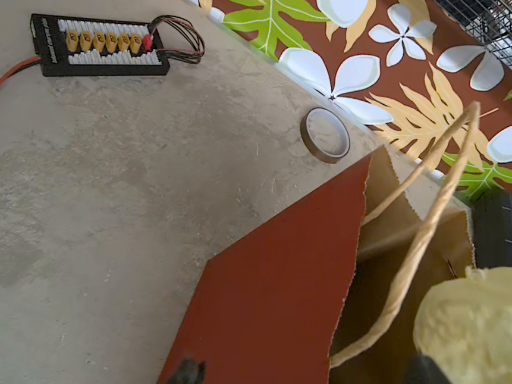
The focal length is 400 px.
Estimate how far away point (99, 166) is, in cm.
42.2
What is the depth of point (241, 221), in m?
0.489
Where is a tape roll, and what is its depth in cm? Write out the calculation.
Location: (325, 137)
Edge pixels: (309, 111), (340, 159)
Span in the image = √((340 − 309)² + (159 − 111)²) = 57 px
Physical span ≈ 8.7 cm
Depth = focal length × physical span ÷ span in the image = 400 × 8.7 ÷ 57 = 61.1 cm
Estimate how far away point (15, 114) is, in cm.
39.9
